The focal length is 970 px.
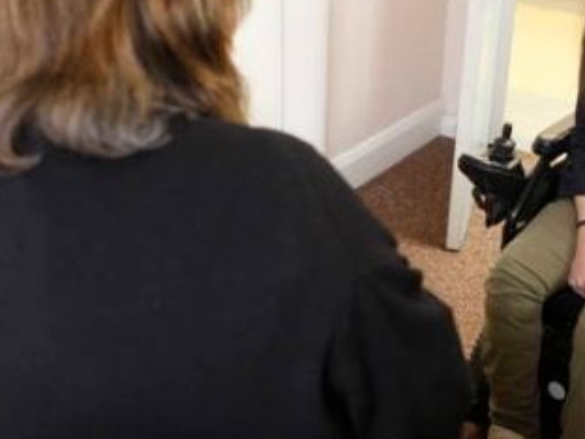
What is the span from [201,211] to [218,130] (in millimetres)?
76

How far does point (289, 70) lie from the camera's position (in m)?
2.67

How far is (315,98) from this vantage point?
8.90 feet

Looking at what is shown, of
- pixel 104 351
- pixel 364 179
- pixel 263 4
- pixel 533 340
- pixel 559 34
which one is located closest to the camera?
pixel 104 351

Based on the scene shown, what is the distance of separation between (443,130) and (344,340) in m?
2.66

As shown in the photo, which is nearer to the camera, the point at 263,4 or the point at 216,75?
the point at 216,75

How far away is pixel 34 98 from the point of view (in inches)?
31.2

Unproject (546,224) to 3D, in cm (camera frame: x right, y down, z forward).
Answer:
(45, 1, 170)

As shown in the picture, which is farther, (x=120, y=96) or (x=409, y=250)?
(x=409, y=250)

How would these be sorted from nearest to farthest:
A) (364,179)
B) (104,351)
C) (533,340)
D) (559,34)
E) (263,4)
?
1. (104,351)
2. (533,340)
3. (263,4)
4. (364,179)
5. (559,34)

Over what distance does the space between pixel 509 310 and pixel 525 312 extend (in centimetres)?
3

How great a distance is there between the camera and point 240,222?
74 cm

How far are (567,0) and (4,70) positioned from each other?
4553 mm

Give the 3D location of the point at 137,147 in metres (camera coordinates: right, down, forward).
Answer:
(-0.12, -0.06, 0.76)

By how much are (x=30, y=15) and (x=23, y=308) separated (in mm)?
241

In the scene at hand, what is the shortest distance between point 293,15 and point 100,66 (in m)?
1.87

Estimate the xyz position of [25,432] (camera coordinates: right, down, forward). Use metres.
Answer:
(-0.22, 0.17, 0.79)

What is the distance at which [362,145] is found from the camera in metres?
3.00

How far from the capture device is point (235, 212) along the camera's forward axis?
0.74 m

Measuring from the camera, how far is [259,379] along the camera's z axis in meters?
0.75

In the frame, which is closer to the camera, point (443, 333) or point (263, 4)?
point (443, 333)

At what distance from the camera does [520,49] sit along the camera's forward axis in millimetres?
4233

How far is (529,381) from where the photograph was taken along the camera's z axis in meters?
1.62
